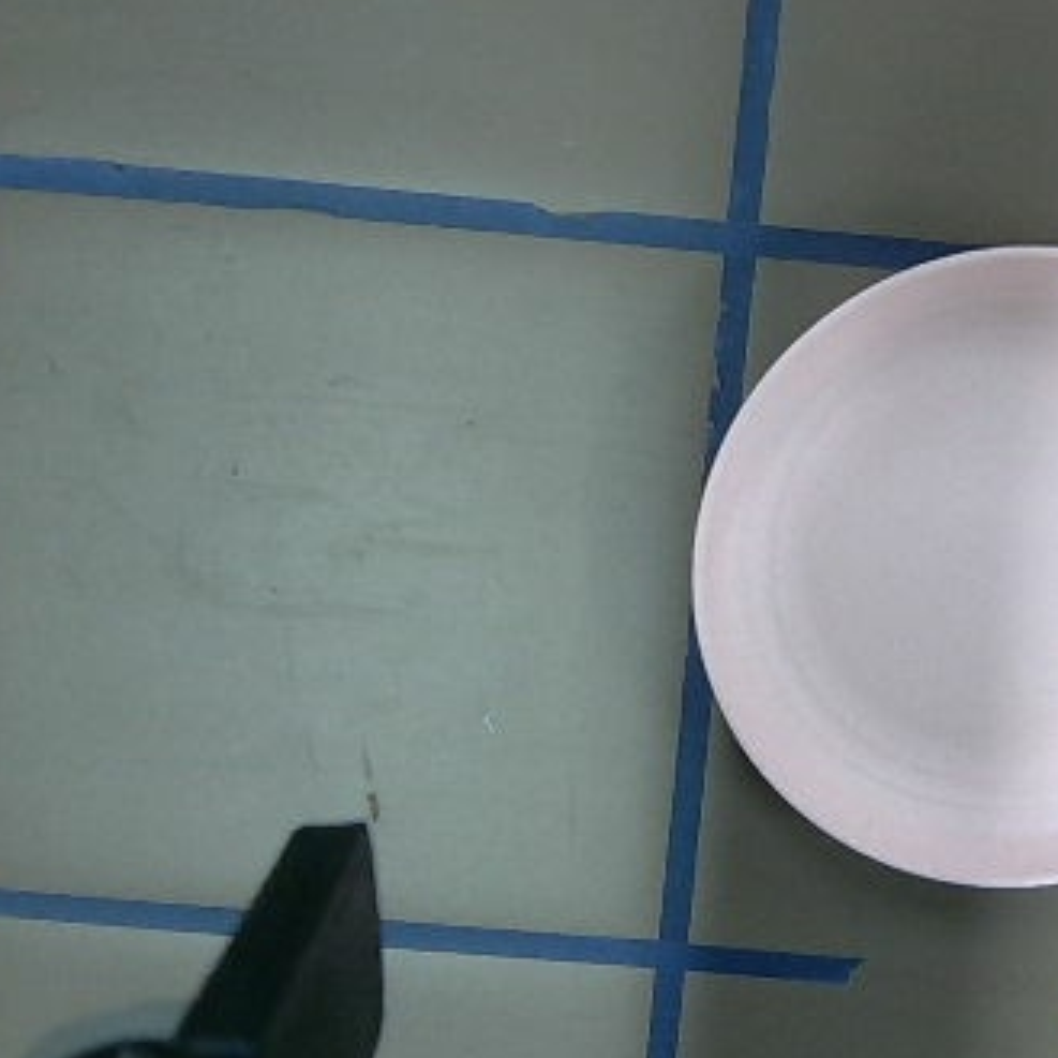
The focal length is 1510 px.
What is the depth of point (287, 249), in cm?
45.6
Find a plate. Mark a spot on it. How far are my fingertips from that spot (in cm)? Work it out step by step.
Where the fingertips would meet: pixel (822, 861), depth ≈ 15.9 cm
Plate: pixel (1021, 525), depth ≈ 47.2 cm
Forward = object depth - fingertip depth = 47.2 - 15.9 = 31.3 cm
Right of the fingertips ≈ 8.5 cm
Down from the fingertips ≈ -2.9 cm
Distance = √(forward² + right² + down²) = √(31.3² + 8.5² + (-2.9)²) = 32.6 cm
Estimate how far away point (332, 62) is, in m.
0.446
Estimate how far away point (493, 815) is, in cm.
49.2
